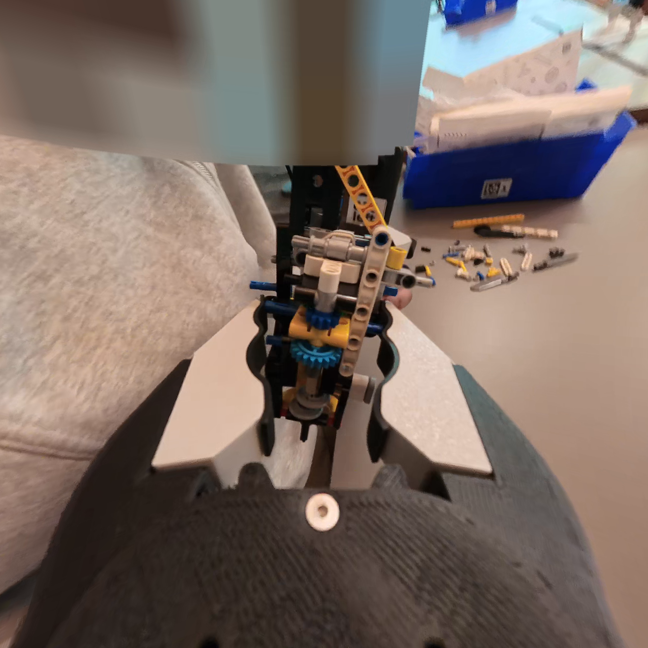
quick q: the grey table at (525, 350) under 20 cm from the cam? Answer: no
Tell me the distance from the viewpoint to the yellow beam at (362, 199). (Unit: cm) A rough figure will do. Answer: approx. 12 cm
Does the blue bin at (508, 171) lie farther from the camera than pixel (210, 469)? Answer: yes
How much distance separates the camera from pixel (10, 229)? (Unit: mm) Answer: approx. 147 mm
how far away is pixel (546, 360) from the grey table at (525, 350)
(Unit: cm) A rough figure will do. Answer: approx. 2 cm
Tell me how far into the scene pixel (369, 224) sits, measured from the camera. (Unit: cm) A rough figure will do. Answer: approx. 12 cm
